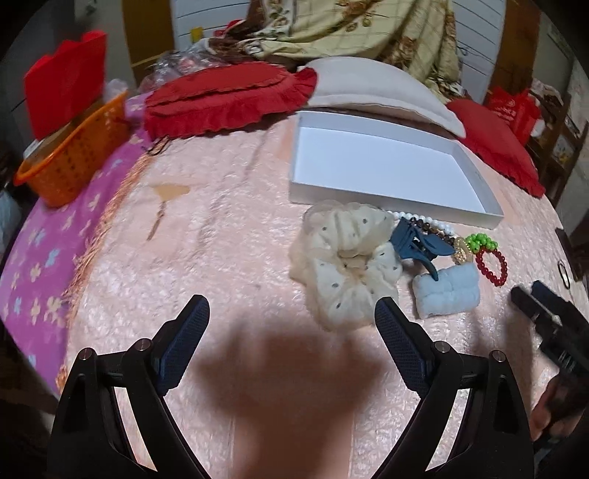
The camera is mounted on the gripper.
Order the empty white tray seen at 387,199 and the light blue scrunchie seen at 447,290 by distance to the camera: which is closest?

the light blue scrunchie

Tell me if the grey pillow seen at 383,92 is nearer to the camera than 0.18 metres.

nope

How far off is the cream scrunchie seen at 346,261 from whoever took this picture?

20.1 centimetres

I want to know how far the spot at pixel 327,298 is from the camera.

17.3 centimetres

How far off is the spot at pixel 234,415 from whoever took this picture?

13.8 centimetres

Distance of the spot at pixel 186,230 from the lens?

24.2 centimetres

